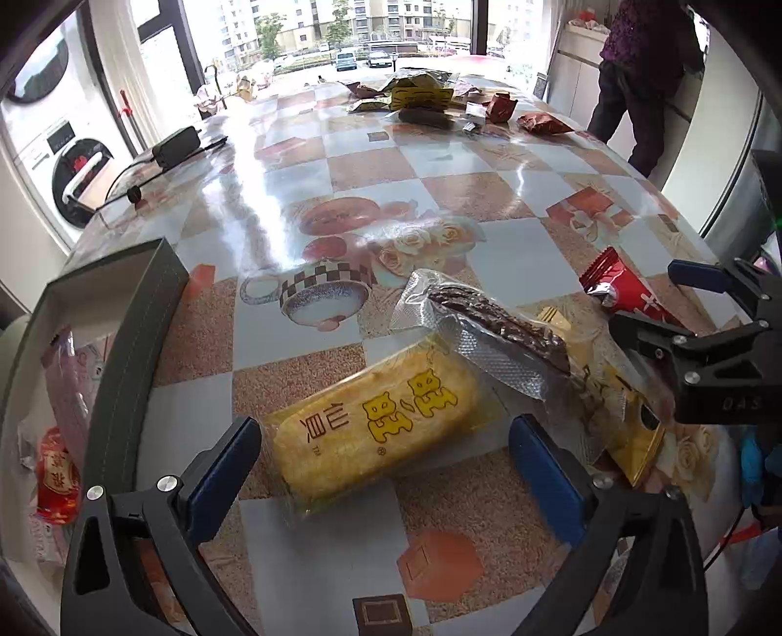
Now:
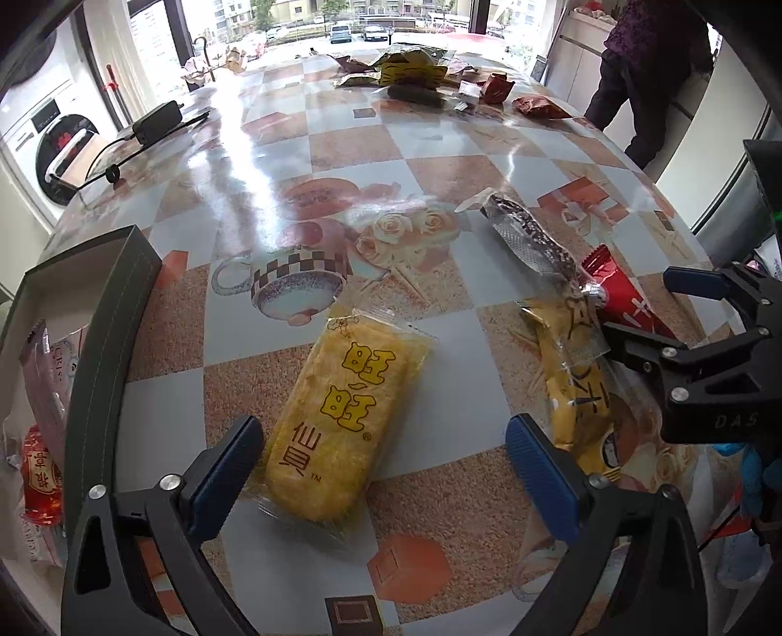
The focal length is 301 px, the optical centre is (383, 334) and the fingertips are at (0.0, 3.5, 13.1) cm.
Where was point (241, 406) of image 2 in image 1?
[269, 407]
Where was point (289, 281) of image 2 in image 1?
[316, 290]
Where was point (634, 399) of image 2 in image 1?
[650, 394]
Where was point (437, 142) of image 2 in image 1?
[448, 162]
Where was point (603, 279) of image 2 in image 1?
[613, 278]
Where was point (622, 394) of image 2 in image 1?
[639, 386]
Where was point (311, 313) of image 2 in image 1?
[339, 319]
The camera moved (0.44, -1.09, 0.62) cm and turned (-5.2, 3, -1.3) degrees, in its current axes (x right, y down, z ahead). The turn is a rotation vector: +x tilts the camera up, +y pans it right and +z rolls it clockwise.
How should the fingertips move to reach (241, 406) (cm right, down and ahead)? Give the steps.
Same point in image 1: (269, 407)
Lens distortion: noticeable, but triangulation still works here
Corrected for the turn = (269, 407) rotated by (5.2, -3, 1.3) degrees = (251, 377)
Parallax in y = 377 - 406 = -29 px
Pixels from centre = 377 - 334 = 43 px
Depth = (focal length * move down - pixels from centre * move ahead) / parallax = (301 * (-1.09) - 43 * 0.62) / (-29) = (-328.09 - 26.66) / (-29) = -354.75 / (-29) = 12.2 cm
Right of the camera: about -6.4 cm
Down from the camera: about 3.2 cm
From the fingertips = (right, down, depth) - fingertips = (-6.4, 3.2, 12.2) - (0.0, 3.5, 13.1) = (-6.4, -0.3, -0.9) cm
Between the fingers? no
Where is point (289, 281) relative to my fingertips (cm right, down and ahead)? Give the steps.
Same point in image 1: (316, 290)
Lens distortion: too large to triangulate
Depth by eye: about 14.0 cm
Right of the camera: about -4.6 cm
Down from the camera: about -2.6 cm
From the fingertips = (right, down, depth) - fingertips = (-4.6, -2.6, 14.0) - (0.0, 3.5, 13.1) = (-4.6, -6.1, 0.9) cm
Between the fingers? no
